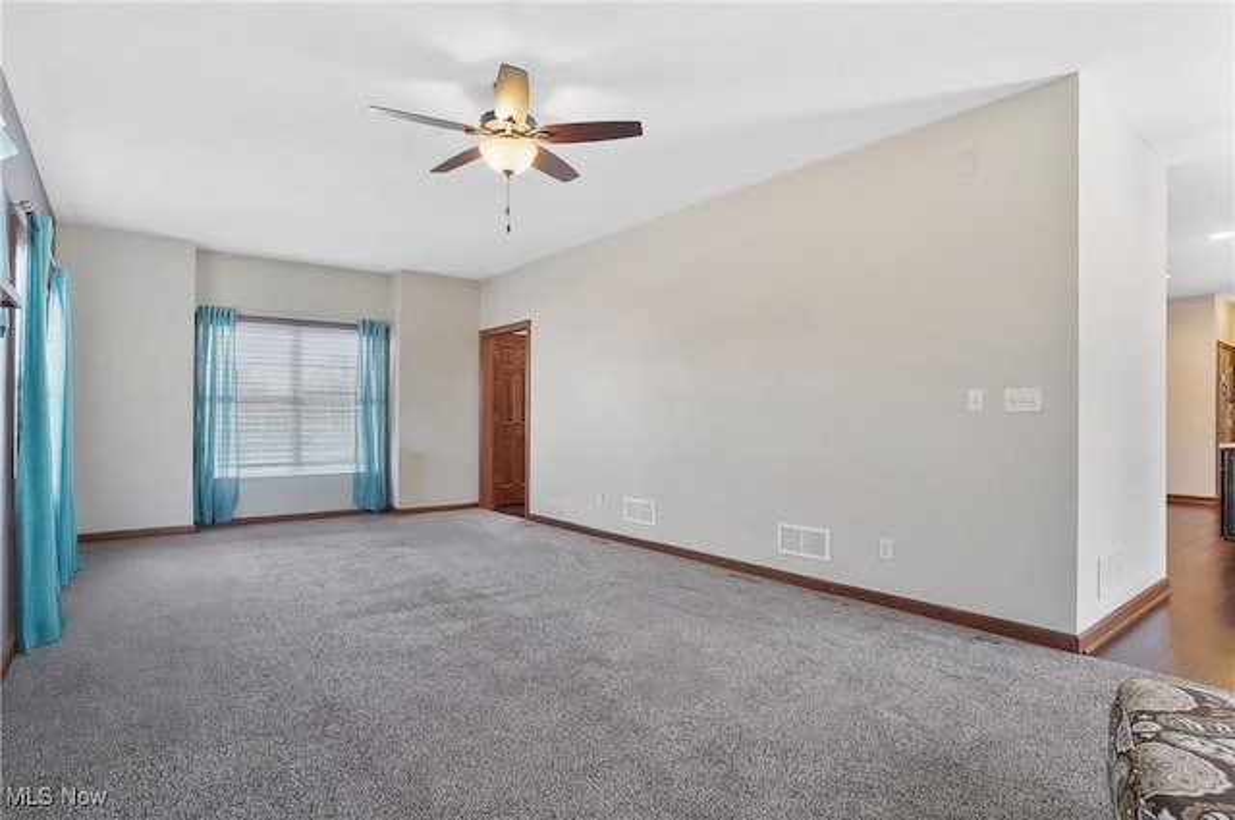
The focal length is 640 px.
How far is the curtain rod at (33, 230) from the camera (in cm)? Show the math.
Edges: (9, 203), (17, 277)
True size ≈ 37.5 cm
Size in pixels = √((17 - 9)² + (277 - 203)²) = 74 px
Distance = focal length · true size / size in pixels = 640 · 37.5 / 74 = 324.3 cm
